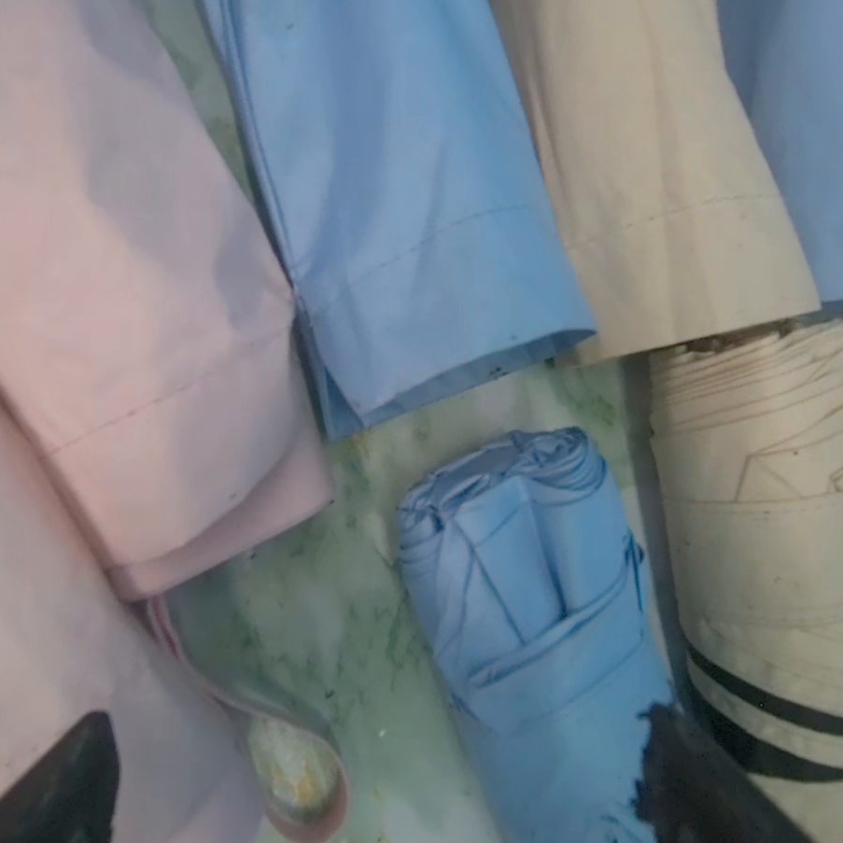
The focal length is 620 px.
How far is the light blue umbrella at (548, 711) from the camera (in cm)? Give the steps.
Actual size ≈ 5.0 cm
Endpoints: (464, 742), (665, 669)
Size in pixels = √((665 − 464)² + (742 − 669)²) = 214 px
Distance from the camera = focal length × actual size ÷ size in pixels = 620 × 5.0 ÷ 214 = 14.5 cm
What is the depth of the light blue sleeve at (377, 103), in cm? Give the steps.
Actual size ≈ 6.3 cm
Endpoints: (245, 142), (507, 65)
Size in pixels = √((507 − 245)² + (142 − 65)²) = 273 px
Distance from the camera = focal length × actual size ÷ size in pixels = 620 × 6.3 ÷ 273 = 14.3 cm
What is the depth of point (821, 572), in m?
0.161
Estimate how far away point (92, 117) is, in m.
0.119
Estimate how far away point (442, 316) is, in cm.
12.9
